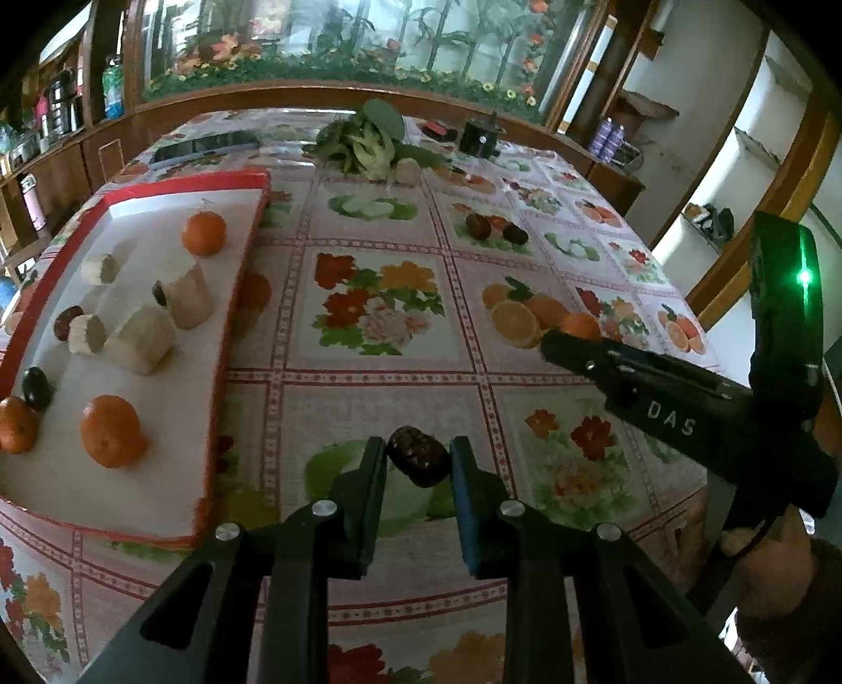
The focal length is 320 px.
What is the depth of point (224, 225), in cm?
19.3
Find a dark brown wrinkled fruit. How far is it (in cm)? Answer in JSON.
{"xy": [420, 455], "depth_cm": 11.2}
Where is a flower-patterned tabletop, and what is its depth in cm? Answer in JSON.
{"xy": [379, 400], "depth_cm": 17.2}
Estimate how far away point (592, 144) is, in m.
1.074
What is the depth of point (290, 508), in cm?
12.9
